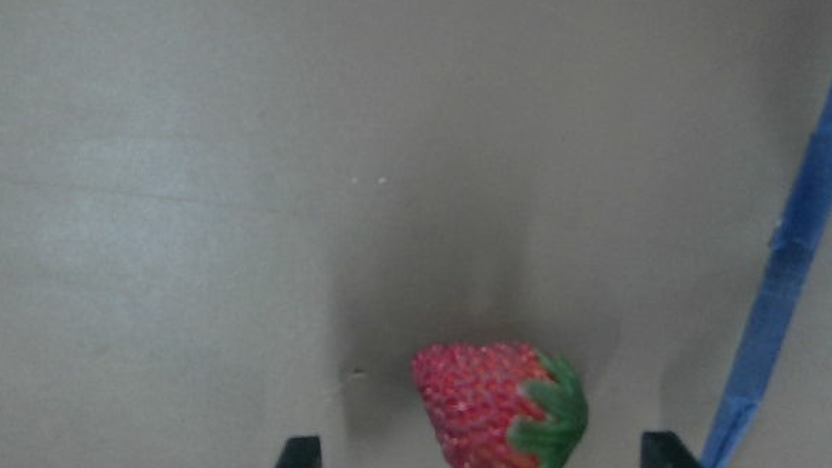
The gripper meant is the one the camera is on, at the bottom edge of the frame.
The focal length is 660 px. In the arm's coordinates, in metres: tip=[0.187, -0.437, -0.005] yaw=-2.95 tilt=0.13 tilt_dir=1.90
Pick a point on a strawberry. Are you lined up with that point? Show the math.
Strawberry: pixel (507, 410)
Where the gripper would land: (477, 452)
Error right in the picture ≈ 0.004 m
Error up in the picture ≈ 0.027 m
Picture right, in the arm's axes = (cos(yaw), sin(yaw)) = (cos(-2.95), sin(-2.95)) = (-0.982, -0.190)
Picture up, in the arm's axes = (-sin(yaw), cos(yaw)) = (0.190, -0.982)
Move = error right × picture right + error up × picture up = 0.004 × (-0.982, -0.190) + 0.027 × (0.190, -0.982) = (0.001, -0.027) m
Goal = tip + move = (0.187, -0.437) + (0.001, -0.027) = (0.188, -0.464) m
Length of the move = √(0.001² + (-0.027)²) = 0.027 m
Lined up (within 0.02 m)? 0.027 ≥ 0.02, so no
